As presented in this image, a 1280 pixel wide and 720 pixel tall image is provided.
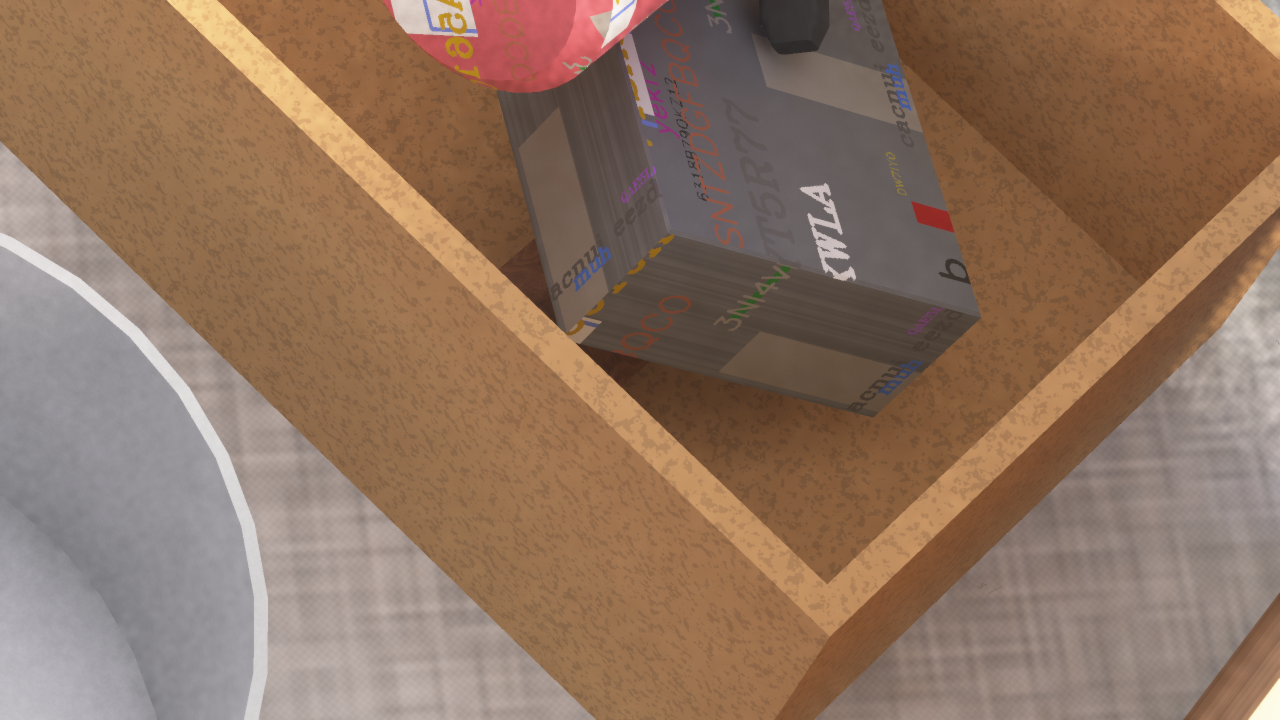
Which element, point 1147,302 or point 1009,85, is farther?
point 1009,85

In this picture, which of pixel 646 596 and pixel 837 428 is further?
pixel 837 428

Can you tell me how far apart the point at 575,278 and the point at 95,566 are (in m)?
0.132

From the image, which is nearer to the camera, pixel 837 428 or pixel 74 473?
pixel 74 473

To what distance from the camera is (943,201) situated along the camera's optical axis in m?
1.321

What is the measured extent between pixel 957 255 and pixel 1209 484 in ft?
0.345

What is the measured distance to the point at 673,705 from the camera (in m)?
1.270

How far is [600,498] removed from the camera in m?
1.229

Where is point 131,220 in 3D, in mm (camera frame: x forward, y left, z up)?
(1311, 122, 34)

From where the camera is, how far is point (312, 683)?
1292 millimetres

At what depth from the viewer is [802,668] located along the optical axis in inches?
47.73

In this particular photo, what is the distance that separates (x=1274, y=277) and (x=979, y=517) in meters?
0.172

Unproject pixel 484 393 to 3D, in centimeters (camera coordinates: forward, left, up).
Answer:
(123.7, 3.5, -0.8)

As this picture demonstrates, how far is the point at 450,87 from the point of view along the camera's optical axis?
1.366m

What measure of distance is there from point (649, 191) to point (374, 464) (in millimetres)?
103

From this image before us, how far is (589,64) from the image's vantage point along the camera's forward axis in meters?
1.224

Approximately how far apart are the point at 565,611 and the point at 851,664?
69 millimetres

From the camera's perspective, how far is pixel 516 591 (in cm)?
129.1

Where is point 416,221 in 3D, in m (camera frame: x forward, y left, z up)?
(1.214, 0.050, 0.031)

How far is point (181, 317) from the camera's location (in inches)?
52.19

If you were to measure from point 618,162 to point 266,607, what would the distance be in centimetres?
15.7
